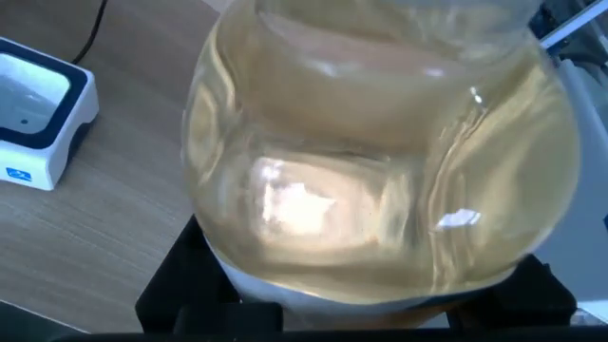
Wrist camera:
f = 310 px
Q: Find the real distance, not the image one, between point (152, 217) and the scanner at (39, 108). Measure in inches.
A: 5.9 in
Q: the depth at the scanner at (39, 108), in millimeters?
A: 290 mm
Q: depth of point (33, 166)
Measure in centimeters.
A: 27.9 cm
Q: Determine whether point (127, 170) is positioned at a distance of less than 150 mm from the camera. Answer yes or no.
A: no
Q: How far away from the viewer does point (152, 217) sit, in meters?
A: 0.352 m
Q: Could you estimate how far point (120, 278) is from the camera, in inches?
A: 12.2 in
